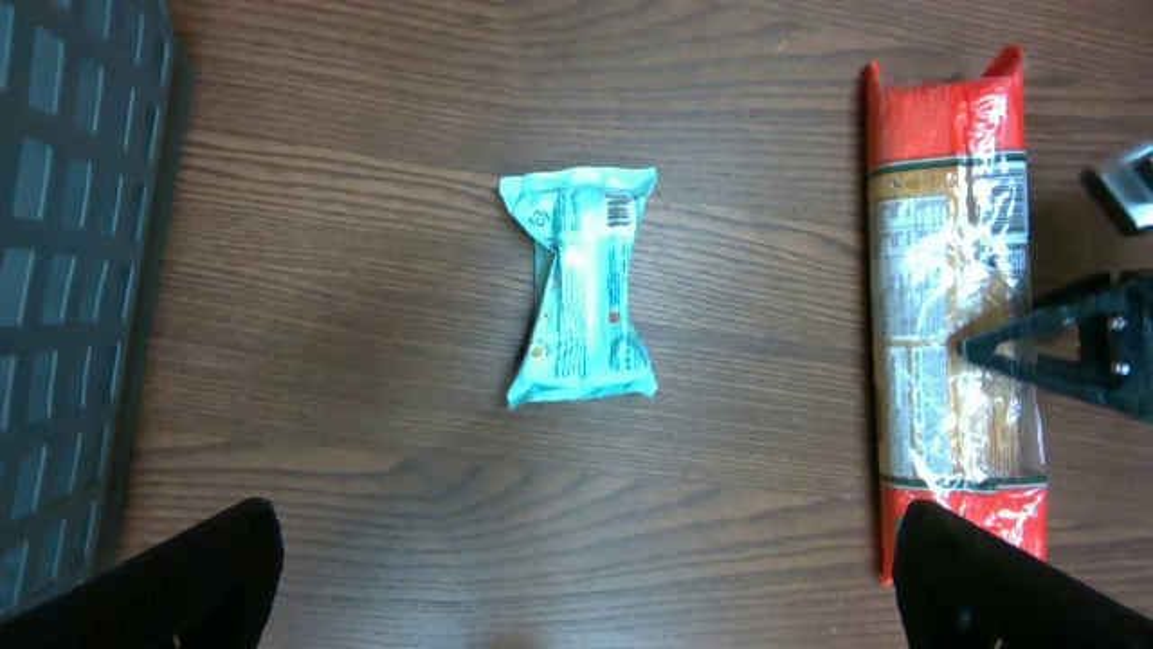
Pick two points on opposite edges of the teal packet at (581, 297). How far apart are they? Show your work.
True size ≈ 12.4 cm
Edges: (577, 168), (585, 399)
Apparent size = sqrt((585 - 577)^2 + (399 - 168)^2) = 231 px
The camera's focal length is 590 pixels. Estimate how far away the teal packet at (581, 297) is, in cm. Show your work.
Distance from the camera = focal length * true size / apparent size = 590 * 12.4 / 231 = 31.7 cm
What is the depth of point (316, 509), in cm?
32.2
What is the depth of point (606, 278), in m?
0.303
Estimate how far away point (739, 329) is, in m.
0.348
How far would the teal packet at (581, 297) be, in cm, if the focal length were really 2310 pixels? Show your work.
Distance from the camera = focal length * true size / apparent size = 2310 * 12.4 / 231 = 124.0 cm
